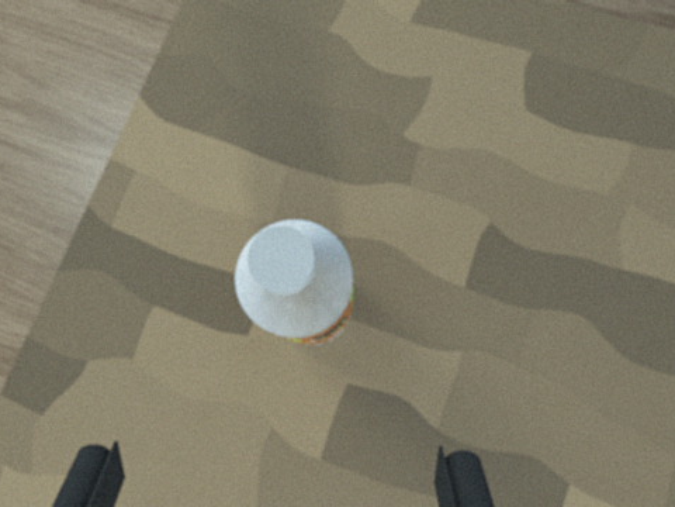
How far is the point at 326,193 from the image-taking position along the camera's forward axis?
0.463m

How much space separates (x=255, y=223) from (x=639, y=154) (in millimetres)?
298

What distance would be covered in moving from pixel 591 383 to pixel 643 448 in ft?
0.176

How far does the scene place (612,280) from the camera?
0.445 meters

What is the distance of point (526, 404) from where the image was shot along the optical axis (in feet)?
1.411

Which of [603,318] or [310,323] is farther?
[603,318]

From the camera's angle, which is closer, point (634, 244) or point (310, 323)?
point (310, 323)

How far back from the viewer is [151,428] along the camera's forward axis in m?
0.434

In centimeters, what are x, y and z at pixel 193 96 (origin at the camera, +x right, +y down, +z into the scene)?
(-11.9, -12.9, 48.2)

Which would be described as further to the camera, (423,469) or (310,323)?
(423,469)

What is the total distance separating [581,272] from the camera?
1.465 ft

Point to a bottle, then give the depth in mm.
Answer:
[288, 273], 260 mm

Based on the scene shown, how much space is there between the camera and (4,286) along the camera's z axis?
1.277 meters

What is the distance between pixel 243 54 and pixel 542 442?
14.85 inches

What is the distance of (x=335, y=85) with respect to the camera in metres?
0.480

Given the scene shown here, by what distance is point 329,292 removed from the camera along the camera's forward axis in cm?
29.8

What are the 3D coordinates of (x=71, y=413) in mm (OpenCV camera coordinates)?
(-202, 121, 437)

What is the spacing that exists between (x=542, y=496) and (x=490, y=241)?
0.599 ft
